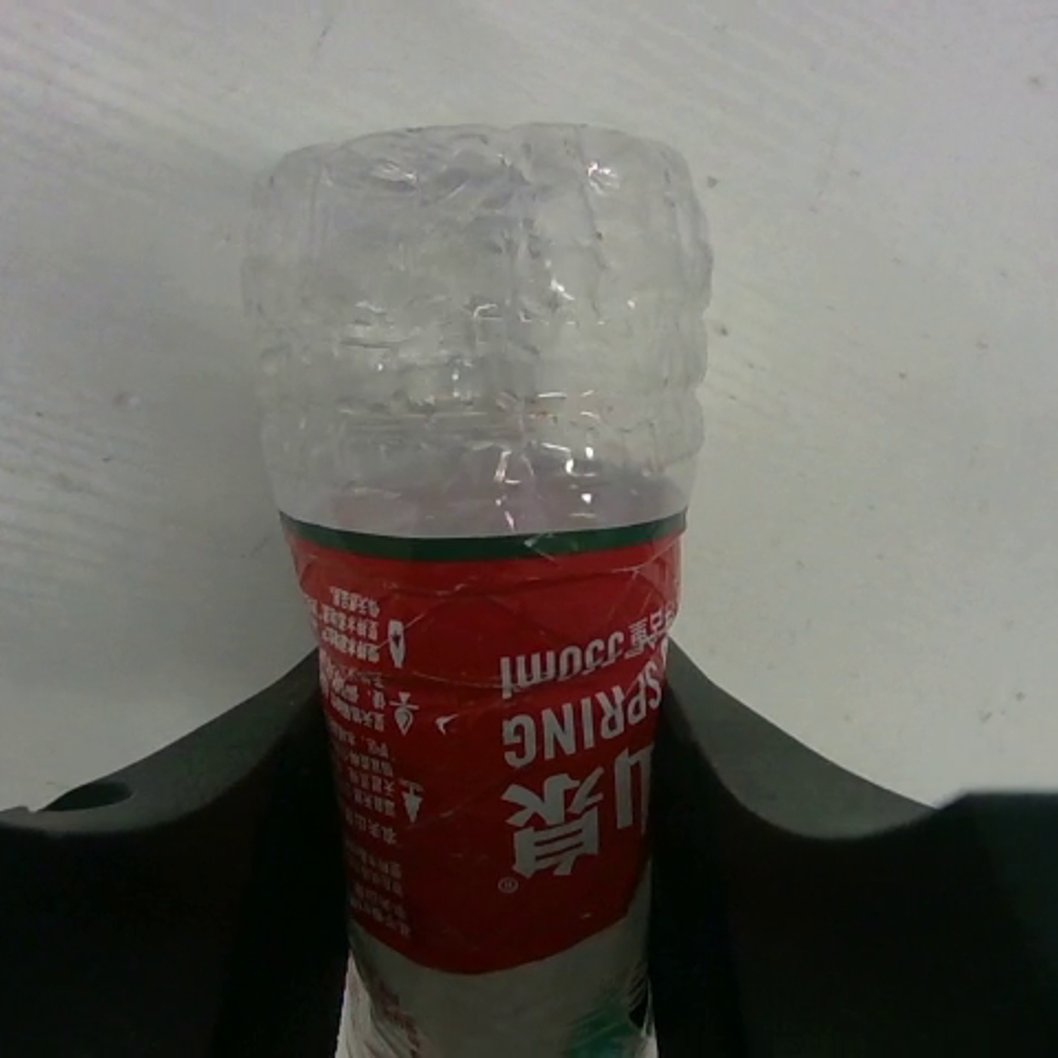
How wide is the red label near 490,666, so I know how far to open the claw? 3.4 cm
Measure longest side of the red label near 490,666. 5.0 cm
